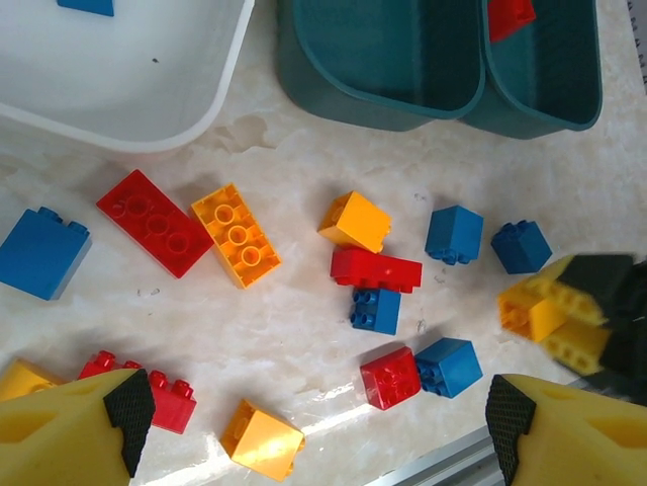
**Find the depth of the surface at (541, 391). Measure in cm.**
approx. 7.9 centimeters

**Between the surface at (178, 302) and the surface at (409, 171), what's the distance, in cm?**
approx. 22.3 centimeters

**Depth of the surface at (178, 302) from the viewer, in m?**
approx. 0.260 meters

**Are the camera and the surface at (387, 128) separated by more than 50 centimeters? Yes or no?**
no

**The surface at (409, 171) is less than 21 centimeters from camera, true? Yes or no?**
no

